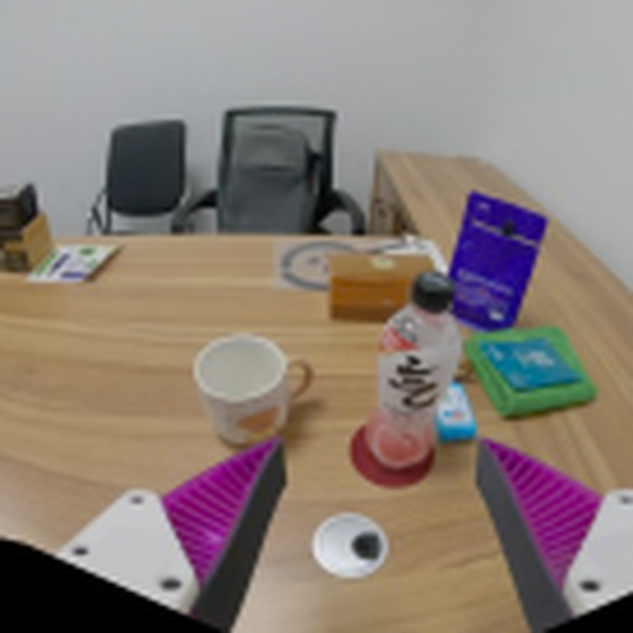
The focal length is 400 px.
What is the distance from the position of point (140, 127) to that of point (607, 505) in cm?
177.8

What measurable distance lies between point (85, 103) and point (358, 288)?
5.933 ft

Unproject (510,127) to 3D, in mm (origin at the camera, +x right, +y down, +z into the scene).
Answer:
(680, -687, 1221)

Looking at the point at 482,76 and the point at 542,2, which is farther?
the point at 482,76

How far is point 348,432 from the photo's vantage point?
434 millimetres

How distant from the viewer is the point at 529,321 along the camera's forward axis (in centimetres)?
59.4

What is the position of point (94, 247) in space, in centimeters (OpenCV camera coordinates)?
(-48.5, -13.8, 76.5)

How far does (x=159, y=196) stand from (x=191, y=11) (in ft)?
2.741

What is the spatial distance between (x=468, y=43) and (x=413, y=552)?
6.077 ft

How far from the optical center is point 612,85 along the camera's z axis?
670 mm

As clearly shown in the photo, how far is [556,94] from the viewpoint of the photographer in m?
0.913

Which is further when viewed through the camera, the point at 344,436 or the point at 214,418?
the point at 344,436

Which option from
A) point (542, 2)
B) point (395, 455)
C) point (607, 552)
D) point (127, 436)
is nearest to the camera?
point (607, 552)

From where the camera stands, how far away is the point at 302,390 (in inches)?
17.62

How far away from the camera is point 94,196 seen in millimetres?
1777

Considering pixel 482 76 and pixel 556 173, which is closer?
pixel 556 173

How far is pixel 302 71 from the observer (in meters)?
1.493

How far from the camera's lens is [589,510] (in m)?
0.086

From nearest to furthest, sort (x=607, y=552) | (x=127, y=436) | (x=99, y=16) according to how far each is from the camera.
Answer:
(x=607, y=552)
(x=127, y=436)
(x=99, y=16)

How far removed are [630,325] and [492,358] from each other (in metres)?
0.359

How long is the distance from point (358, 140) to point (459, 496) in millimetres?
1630

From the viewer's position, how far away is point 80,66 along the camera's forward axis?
138.2 cm

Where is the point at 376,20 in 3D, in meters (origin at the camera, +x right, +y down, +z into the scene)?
(0.199, -1.238, 1.352)
